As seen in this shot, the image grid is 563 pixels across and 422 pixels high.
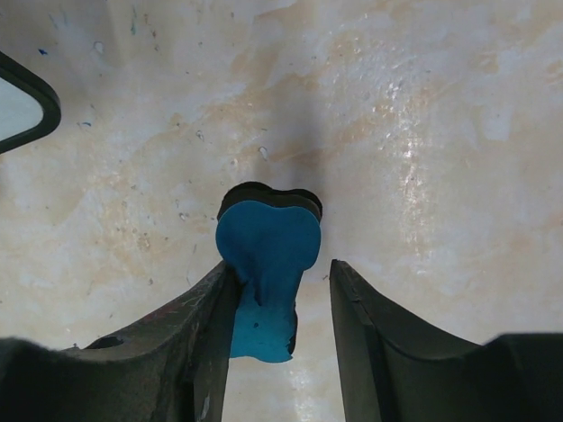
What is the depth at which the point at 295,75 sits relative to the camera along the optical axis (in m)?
0.169

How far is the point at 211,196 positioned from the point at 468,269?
5.26 inches

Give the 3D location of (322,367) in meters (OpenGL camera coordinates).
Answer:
(0.024, -0.089, -0.219)

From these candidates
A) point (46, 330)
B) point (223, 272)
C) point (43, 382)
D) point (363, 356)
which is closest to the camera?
point (43, 382)

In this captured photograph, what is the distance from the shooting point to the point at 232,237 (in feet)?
0.450

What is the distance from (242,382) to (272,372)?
21 mm

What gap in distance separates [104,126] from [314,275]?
0.124m

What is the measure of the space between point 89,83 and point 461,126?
168mm

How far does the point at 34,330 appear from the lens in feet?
0.761

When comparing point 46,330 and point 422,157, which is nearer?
point 422,157

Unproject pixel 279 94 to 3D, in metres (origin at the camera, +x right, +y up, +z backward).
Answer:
(-0.001, 0.052, -0.172)

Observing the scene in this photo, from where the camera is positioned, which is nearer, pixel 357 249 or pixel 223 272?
pixel 223 272

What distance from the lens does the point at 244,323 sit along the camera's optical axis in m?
0.147

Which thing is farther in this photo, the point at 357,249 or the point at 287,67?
the point at 357,249

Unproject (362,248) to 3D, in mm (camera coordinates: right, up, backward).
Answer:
(41, -19, -193)

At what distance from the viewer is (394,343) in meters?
0.070

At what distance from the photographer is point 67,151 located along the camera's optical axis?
0.190 meters

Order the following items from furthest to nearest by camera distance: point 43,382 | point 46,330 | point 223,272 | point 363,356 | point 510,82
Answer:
point 46,330, point 510,82, point 223,272, point 363,356, point 43,382

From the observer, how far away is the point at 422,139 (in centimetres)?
17.4

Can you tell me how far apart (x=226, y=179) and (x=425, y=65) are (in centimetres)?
10.2

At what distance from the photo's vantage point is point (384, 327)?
8.2 centimetres

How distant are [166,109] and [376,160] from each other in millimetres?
99

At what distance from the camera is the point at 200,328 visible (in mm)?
90
